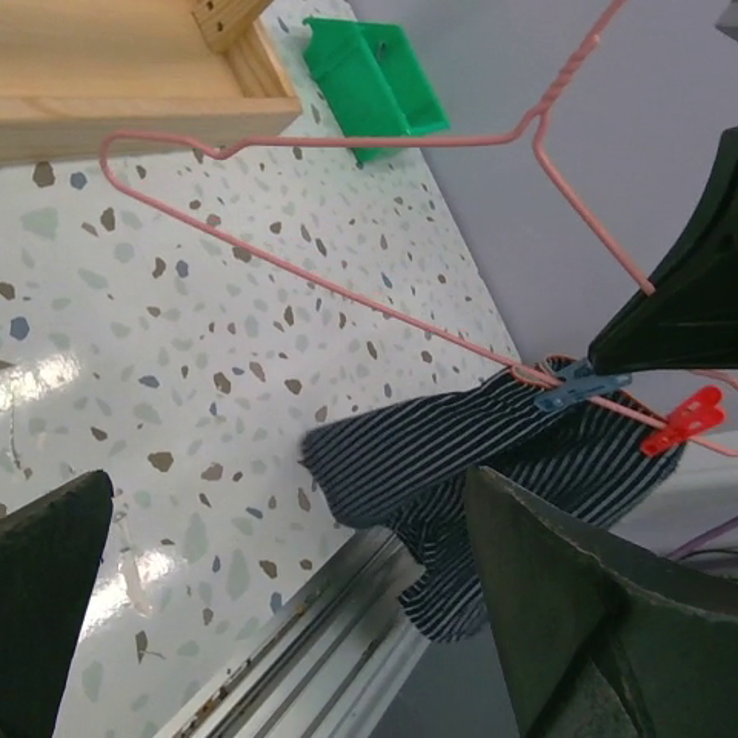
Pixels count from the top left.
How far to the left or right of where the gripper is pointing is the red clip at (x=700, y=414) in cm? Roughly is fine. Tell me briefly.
Close to 20 cm to the right.
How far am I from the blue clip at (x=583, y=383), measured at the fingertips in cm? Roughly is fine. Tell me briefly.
23 cm from the fingertips.
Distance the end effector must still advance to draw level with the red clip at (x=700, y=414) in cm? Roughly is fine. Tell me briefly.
Something like 11 cm.
